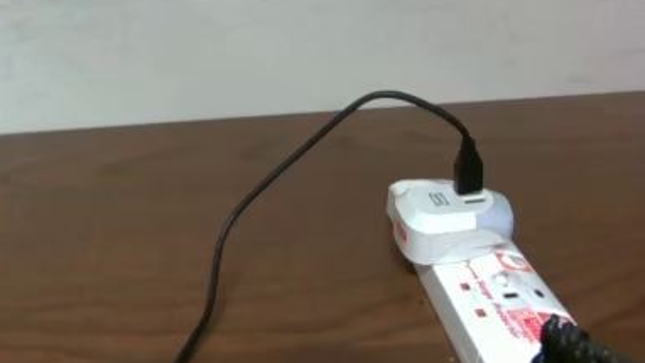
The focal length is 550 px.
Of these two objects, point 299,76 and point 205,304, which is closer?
point 205,304

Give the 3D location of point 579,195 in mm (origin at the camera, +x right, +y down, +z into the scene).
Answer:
(206, 11, 474)

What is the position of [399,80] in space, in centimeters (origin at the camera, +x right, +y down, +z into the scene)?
(8.2, -11.2, 62.5)

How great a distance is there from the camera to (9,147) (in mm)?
551

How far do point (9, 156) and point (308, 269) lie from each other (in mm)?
358

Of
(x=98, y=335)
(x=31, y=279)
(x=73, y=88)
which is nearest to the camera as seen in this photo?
(x=98, y=335)

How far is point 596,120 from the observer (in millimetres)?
606

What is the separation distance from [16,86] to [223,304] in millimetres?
382

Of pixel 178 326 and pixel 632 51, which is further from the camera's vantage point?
pixel 632 51

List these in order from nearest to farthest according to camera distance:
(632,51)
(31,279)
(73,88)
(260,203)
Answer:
1. (31,279)
2. (260,203)
3. (73,88)
4. (632,51)

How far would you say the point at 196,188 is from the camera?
479 millimetres

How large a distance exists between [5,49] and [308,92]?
0.324 meters

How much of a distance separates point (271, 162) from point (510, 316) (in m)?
0.277

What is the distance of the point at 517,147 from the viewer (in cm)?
55.1

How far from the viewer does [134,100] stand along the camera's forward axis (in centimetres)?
58.4

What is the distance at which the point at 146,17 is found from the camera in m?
0.545

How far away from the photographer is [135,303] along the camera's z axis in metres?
0.347

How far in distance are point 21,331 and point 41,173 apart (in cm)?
22.5

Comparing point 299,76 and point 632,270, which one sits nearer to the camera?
point 632,270

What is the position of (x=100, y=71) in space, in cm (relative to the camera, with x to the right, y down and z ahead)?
(-23.8, -11.8, 56.3)

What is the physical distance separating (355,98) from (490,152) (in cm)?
16.3

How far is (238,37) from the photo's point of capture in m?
0.573

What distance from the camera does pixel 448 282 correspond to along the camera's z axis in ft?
1.083
